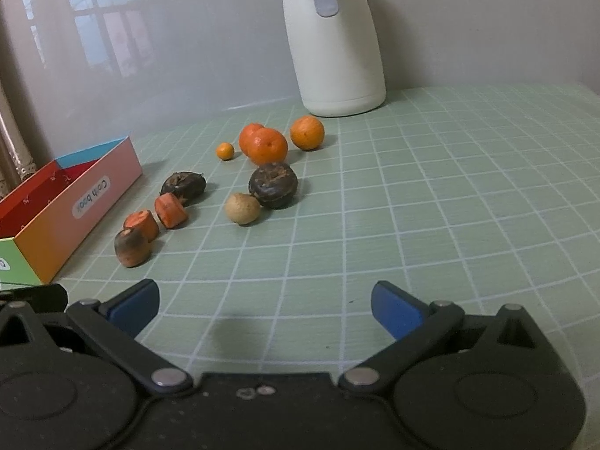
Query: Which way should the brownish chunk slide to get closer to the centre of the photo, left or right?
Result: Right.
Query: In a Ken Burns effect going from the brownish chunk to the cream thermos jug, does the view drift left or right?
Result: Right.
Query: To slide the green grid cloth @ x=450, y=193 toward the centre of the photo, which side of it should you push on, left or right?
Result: Right.
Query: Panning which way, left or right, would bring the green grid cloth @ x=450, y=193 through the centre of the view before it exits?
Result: Right.
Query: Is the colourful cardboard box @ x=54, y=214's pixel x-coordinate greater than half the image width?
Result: No.
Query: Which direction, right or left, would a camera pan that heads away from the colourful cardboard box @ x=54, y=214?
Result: Right.
